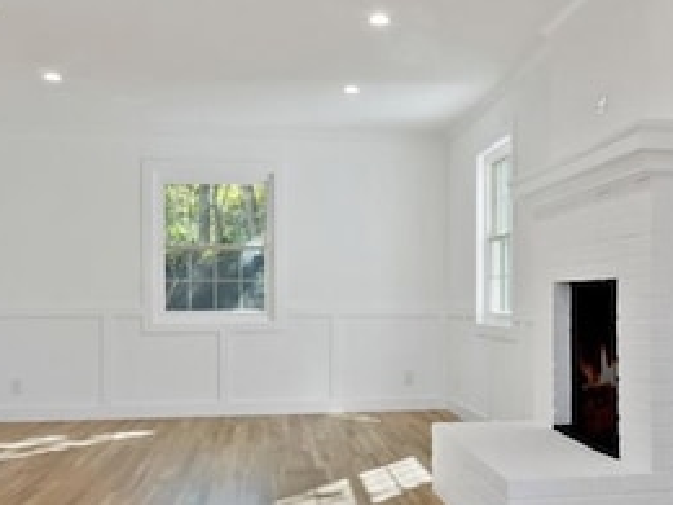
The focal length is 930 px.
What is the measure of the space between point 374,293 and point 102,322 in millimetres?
2306

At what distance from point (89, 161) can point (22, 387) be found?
1957mm

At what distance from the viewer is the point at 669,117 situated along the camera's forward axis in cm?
344

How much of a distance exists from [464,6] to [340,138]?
3707 mm

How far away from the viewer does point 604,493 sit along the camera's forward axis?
10.4ft

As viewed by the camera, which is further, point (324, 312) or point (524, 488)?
point (324, 312)

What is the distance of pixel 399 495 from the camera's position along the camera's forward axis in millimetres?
4586

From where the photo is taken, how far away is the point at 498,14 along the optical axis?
477cm

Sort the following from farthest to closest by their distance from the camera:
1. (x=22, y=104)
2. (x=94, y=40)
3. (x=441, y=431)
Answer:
(x=22, y=104), (x=94, y=40), (x=441, y=431)

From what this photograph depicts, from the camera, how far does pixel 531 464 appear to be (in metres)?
3.46

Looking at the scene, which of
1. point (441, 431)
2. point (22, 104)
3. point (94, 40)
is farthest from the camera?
point (22, 104)

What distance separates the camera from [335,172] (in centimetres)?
836

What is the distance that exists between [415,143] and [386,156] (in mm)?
283

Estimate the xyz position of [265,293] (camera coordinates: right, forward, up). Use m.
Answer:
(-0.60, 8.33, -0.37)

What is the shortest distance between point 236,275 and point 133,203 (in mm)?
1052

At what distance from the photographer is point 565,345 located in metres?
4.47

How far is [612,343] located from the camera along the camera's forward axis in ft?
13.1

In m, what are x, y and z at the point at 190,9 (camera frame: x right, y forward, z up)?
(-0.71, 4.88, 1.21)

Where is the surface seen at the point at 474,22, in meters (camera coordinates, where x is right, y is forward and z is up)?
(0.74, 4.92, 1.21)

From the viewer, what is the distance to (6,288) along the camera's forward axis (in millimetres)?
8122

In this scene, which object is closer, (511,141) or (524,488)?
(524,488)

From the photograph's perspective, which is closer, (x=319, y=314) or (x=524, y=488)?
(x=524, y=488)

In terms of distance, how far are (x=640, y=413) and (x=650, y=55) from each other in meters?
1.46
